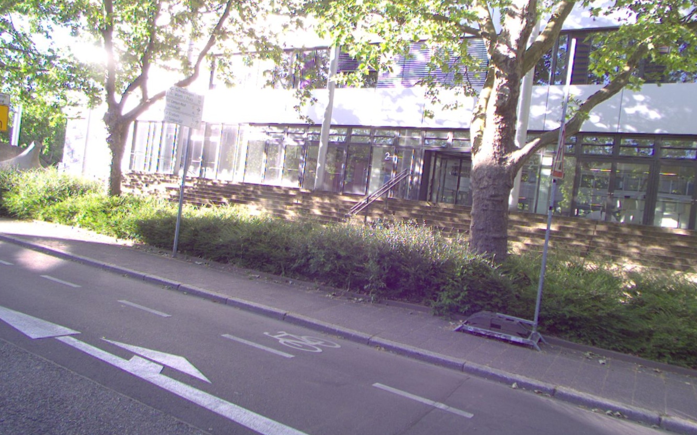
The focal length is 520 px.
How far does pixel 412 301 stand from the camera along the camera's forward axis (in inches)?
344

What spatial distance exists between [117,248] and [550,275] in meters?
9.07

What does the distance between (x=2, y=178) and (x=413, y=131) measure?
15868 mm

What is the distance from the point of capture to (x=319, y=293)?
30.5ft

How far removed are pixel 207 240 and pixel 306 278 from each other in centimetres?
275

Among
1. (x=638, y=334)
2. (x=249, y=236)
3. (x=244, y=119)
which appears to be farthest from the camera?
(x=244, y=119)

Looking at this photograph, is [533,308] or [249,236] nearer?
[533,308]

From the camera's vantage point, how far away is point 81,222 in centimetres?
1314

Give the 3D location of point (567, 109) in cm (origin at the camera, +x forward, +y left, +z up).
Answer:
(698, -290, 139)

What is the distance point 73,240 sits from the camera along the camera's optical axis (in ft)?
39.6

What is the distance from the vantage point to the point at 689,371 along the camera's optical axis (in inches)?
265

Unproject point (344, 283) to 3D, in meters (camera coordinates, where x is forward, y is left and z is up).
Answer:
(9.50, 0.09, -1.17)

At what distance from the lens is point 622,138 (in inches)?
749

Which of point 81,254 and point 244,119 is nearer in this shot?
point 81,254

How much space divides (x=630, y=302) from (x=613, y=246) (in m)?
6.63

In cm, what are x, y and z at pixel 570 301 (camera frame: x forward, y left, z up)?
(781, -328, -120)

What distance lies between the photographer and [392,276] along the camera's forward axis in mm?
8927

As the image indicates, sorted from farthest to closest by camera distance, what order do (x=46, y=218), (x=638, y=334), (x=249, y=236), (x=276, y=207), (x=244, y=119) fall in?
(x=244, y=119)
(x=276, y=207)
(x=46, y=218)
(x=249, y=236)
(x=638, y=334)

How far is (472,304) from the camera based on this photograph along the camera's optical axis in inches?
323

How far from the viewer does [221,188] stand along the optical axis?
858 inches

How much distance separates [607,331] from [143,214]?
10201mm

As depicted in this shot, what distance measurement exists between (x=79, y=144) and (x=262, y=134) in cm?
1540

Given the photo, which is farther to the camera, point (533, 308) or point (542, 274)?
point (542, 274)
